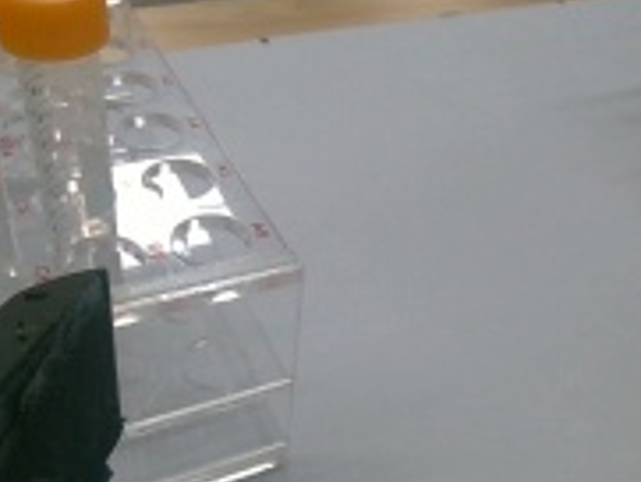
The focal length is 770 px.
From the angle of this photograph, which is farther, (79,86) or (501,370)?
(501,370)

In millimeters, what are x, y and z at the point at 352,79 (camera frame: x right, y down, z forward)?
(16, -79, 386)

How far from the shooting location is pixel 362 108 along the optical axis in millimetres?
365

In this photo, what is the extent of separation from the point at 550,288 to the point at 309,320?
0.295 ft

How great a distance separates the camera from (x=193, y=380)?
179 mm

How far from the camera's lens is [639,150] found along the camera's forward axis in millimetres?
359

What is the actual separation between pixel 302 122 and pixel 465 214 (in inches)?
3.51

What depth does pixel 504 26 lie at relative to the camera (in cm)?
45.2

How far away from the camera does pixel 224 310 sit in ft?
0.562

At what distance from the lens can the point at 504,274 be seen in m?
0.282

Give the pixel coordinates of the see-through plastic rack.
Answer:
[221,320]

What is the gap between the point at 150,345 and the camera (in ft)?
0.563

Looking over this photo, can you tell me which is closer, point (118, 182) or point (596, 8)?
point (118, 182)

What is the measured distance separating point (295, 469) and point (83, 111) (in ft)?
0.363

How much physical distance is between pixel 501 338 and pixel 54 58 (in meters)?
0.169

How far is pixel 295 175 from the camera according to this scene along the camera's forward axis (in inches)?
12.52

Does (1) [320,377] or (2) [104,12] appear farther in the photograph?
(1) [320,377]

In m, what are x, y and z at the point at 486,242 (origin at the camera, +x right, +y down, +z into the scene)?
(0.064, 0.001, 0.296)
